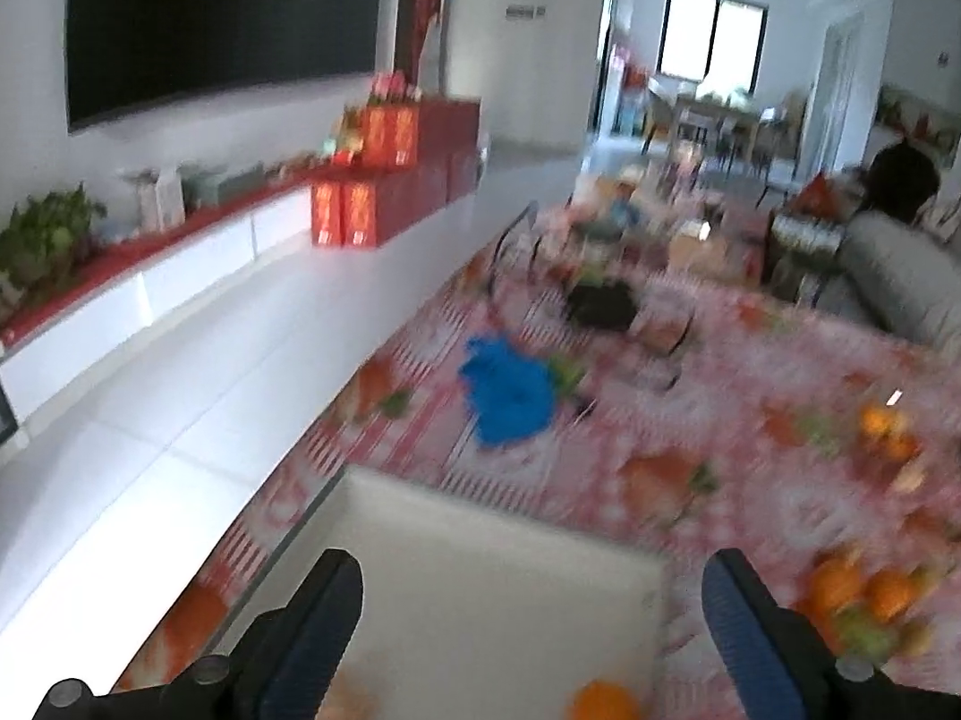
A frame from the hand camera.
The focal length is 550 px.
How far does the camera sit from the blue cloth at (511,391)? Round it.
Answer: 46 cm
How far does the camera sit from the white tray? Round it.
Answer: 29 cm
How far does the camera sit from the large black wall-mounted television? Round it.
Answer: 123 cm
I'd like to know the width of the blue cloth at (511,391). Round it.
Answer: 7 cm
